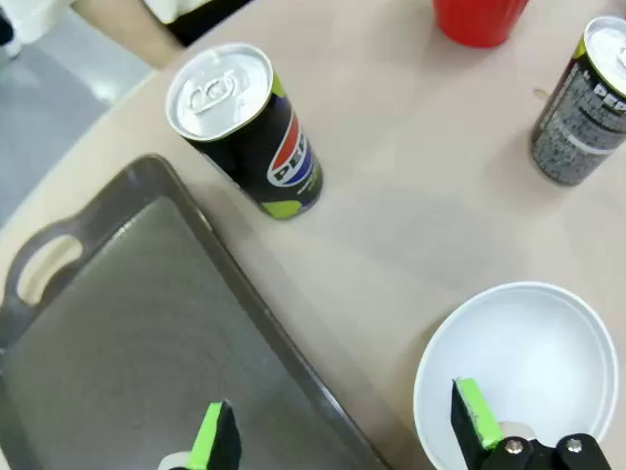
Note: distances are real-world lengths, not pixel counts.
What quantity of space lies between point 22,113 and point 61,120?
0.911 feet

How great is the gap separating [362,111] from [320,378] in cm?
17.7

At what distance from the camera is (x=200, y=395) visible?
234mm

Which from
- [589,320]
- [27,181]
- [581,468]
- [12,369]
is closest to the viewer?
[581,468]

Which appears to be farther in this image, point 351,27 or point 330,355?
point 351,27

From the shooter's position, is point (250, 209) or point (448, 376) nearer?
point (448, 376)

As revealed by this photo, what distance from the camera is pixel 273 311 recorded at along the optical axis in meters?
0.243

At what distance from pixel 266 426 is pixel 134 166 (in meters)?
0.199

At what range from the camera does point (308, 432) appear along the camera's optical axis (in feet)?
0.735

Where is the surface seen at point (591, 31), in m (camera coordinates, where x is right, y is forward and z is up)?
(0.134, 0.144, 0.099)

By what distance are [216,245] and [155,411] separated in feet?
0.386

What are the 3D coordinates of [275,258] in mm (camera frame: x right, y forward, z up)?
(-23, 251, -15)

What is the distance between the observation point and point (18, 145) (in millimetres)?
1329

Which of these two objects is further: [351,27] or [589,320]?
[351,27]

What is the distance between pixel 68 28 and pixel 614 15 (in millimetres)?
2018

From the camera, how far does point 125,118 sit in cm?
28.7

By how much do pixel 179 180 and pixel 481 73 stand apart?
23.2 cm

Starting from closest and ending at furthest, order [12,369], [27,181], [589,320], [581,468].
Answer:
[581,468], [589,320], [12,369], [27,181]

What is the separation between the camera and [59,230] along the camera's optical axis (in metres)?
0.265

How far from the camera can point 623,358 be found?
21.4cm

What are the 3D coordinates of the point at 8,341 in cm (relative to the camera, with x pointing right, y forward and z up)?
(-25.0, 25.5, -8.5)

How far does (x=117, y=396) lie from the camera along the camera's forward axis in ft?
0.772

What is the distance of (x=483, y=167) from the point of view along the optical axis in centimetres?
25.3
